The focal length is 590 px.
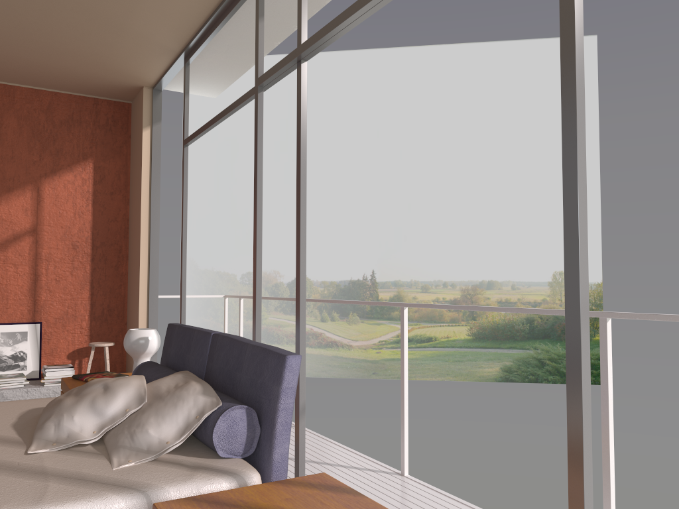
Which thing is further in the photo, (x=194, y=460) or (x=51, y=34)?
(x=51, y=34)

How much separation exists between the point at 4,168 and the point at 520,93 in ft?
64.5

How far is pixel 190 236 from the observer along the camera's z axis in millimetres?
23604

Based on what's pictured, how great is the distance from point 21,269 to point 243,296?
7.17 ft

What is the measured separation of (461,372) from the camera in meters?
21.7

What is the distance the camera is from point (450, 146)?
22152 millimetres

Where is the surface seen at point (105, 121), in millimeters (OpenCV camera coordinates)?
(-2460, -1399, 6189)

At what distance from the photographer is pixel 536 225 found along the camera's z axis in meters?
21.5

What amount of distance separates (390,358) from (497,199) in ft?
23.4

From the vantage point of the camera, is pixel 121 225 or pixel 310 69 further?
pixel 310 69

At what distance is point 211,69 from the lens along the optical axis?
539 centimetres

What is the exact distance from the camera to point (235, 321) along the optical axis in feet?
75.9

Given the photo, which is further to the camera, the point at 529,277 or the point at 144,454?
the point at 529,277

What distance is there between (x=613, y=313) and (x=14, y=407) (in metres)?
2.85

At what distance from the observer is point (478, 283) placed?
2172 centimetres

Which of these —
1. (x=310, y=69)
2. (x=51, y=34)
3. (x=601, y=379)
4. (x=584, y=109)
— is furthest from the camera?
(x=310, y=69)

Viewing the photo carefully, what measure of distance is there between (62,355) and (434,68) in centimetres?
1948

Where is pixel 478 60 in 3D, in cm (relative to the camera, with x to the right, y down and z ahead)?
(523, -731, 2215)

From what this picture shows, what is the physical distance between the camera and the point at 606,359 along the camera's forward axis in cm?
232

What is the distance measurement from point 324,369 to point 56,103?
58.0 feet

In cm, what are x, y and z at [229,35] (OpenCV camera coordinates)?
(-87, -173, 465)

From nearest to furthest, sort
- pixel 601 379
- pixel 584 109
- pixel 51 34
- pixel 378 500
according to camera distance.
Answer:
1. pixel 584 109
2. pixel 601 379
3. pixel 378 500
4. pixel 51 34

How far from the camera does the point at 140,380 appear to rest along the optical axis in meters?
2.51
